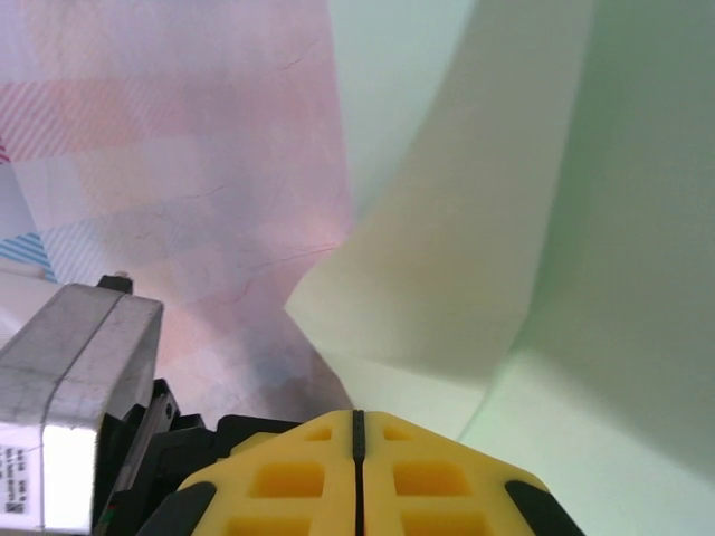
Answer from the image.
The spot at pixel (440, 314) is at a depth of 113 millimeters.
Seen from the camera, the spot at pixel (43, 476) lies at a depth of 84 millimeters.
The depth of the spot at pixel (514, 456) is 112 millimeters.
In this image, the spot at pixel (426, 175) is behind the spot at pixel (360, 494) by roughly 38 millimeters.
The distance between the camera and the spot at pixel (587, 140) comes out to 76 millimeters.
